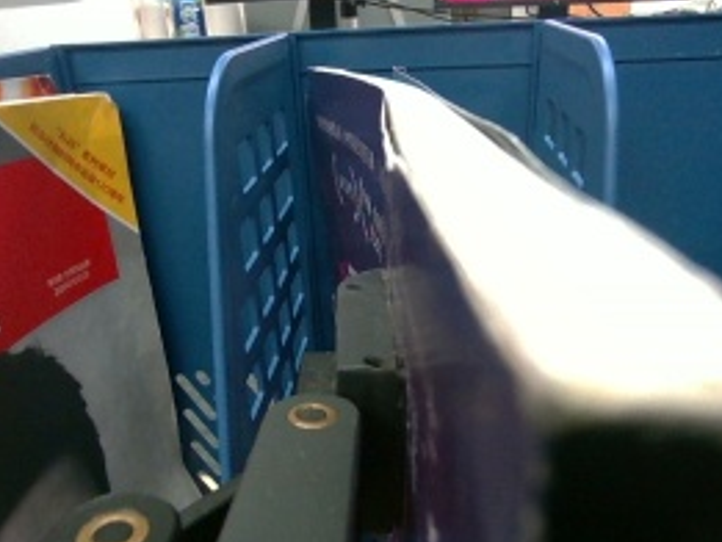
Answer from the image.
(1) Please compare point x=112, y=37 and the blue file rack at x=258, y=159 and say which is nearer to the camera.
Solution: That would be the blue file rack at x=258, y=159.
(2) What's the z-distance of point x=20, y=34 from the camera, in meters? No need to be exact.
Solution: It's 1.28 m away.
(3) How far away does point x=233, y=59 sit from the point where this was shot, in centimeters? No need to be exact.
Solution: Point x=233, y=59 sits about 14 cm away.
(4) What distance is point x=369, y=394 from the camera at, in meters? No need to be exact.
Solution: Point x=369, y=394 sits about 0.09 m away.
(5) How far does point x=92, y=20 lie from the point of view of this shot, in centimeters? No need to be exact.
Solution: 126 cm.
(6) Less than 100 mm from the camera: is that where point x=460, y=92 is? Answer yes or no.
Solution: no
